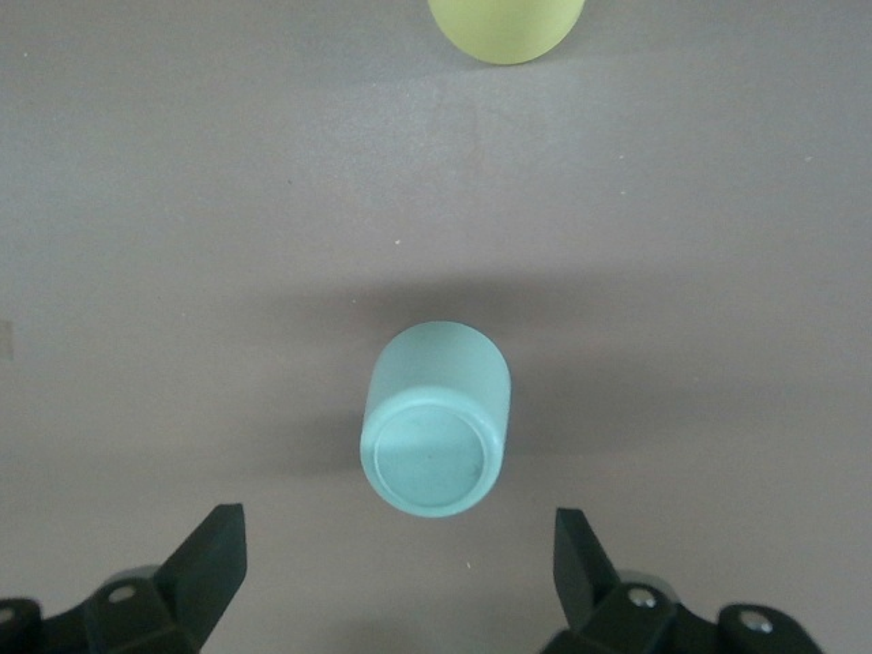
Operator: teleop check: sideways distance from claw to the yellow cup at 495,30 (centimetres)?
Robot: 4 centimetres right.
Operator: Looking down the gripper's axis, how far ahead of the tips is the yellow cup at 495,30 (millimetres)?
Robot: Roughly 79 millimetres.
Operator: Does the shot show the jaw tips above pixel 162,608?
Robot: Yes.
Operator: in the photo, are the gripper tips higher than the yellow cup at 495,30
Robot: No.
